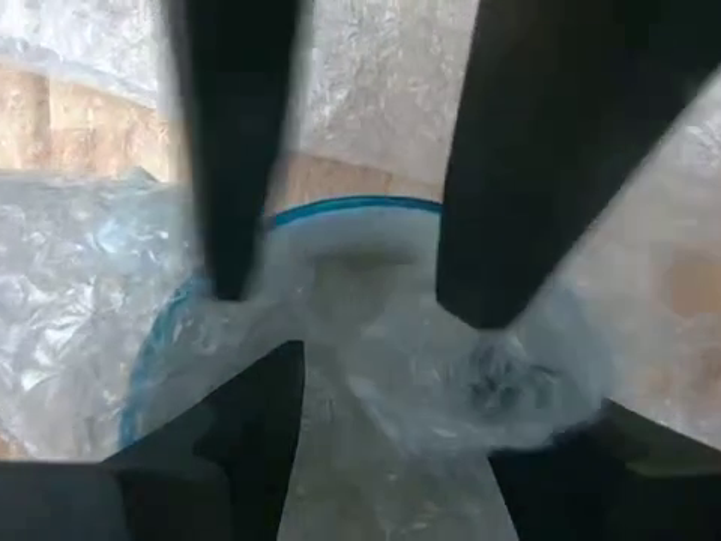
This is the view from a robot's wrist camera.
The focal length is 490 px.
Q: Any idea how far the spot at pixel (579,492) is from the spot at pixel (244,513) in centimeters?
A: 4.5
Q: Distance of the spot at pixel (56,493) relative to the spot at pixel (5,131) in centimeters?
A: 20.5
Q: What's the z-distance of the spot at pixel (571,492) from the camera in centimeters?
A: 6.9
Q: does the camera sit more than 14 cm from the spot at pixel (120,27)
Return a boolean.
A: true
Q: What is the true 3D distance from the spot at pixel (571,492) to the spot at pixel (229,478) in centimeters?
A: 4.7
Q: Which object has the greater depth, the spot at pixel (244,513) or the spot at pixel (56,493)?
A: spot at pixel (244,513)
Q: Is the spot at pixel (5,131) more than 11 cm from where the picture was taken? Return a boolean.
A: true
